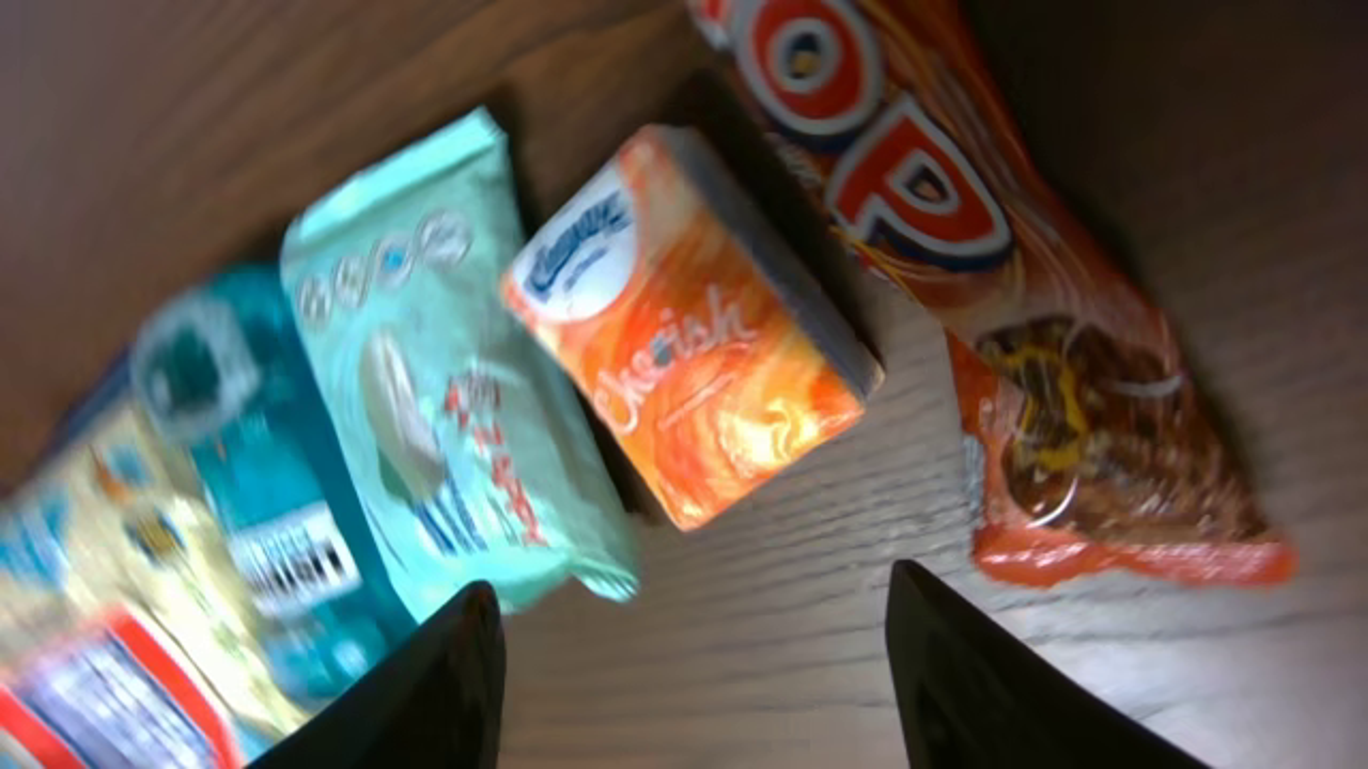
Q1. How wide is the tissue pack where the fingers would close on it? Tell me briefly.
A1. Around 0.069 meters across.

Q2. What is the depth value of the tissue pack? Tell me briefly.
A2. Estimated at 0.137 meters.

